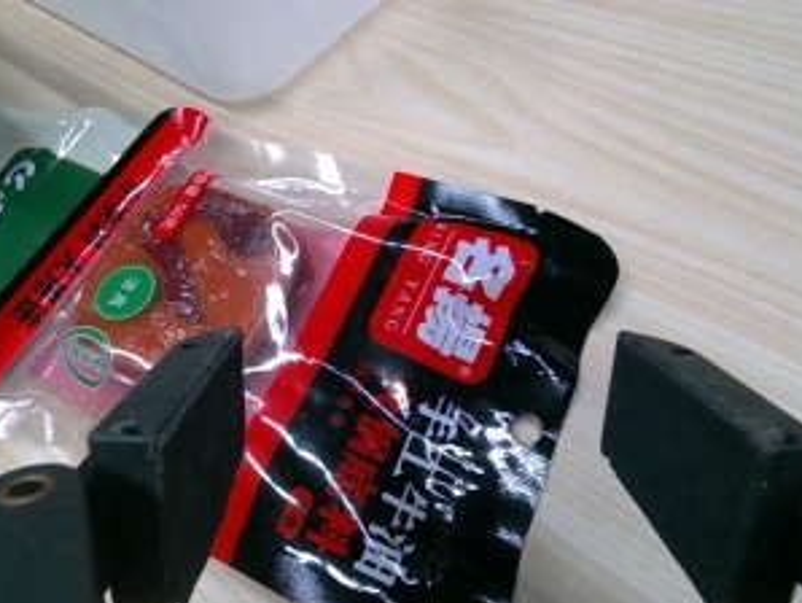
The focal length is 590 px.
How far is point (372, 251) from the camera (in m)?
0.152
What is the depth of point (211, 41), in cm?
18.4
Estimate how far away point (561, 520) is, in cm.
13.4
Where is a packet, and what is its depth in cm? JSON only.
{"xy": [413, 292], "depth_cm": 14.7}
